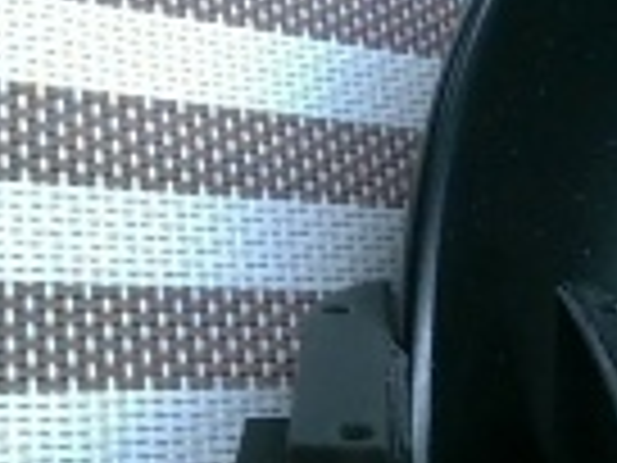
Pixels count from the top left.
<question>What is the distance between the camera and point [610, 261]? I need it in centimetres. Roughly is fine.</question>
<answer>Roughly 12cm from the viewpoint.</answer>
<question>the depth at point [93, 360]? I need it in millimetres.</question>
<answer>Its depth is about 105mm.</answer>
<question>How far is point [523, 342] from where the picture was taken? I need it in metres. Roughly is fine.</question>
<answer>Close to 0.11m.</answer>
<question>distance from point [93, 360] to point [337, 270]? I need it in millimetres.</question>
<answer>approx 32mm</answer>
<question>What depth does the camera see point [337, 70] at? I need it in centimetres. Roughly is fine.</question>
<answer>Its depth is about 13cm.</answer>
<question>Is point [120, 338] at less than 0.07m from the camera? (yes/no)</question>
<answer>no</answer>
